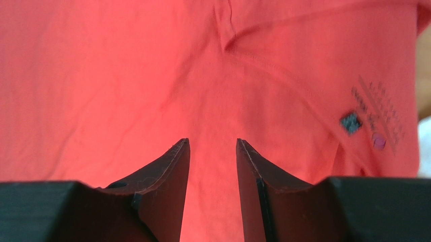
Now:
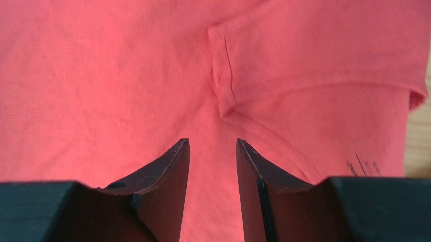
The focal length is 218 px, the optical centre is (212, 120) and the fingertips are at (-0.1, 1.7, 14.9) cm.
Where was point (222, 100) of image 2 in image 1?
[222, 34]
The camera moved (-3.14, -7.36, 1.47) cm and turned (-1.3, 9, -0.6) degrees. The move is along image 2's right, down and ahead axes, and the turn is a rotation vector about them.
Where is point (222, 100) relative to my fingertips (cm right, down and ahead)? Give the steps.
Match in image 1: (222, 34)
Lens distortion: small
Without the rotation = (222, 34) rotated by (1.3, -9, 0.6) degrees = (189, 28)
Parallax in y = 28 − 100 = -72 px
Pixels from centre = 28 − 120 = -92 px
Depth = (focal length × move down − pixels from centre × move ahead) / parallax = (218 × (-7.36) − (-92) × 1.47) / (-72) = (-1604.48 − (-135.24)) / (-72) = -1469.24 / (-72) = 20.4 cm
Right of the camera = (x − centre x) × depth / focal length = (222 − 212) × 20.4 / 218 = 0.9 cm
Down from the camera = (y − centre y) × depth / focal length = (100 − 120) × 20.4 / 218 = -1.9 cm
From the fingertips = (right, down, depth) − fingertips = (0.9, -1.9, 20.4) − (-0.1, 1.7, 14.9) = (1.0, -3.6, 5.5) cm
Between the fingers? no
